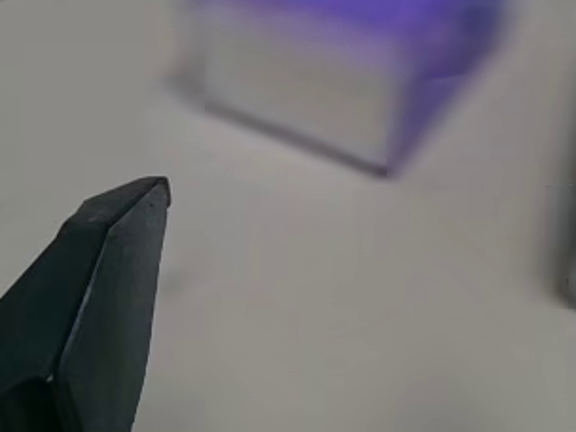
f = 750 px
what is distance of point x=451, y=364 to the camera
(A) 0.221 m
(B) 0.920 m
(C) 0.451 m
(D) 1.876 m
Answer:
A
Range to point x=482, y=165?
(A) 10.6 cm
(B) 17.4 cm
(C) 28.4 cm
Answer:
C
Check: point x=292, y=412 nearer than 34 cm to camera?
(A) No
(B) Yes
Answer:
B
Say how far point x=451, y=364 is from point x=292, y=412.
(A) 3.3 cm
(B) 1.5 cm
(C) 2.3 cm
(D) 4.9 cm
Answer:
D
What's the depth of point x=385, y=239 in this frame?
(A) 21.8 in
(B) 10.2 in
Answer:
B
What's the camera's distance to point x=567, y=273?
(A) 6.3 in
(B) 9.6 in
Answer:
B
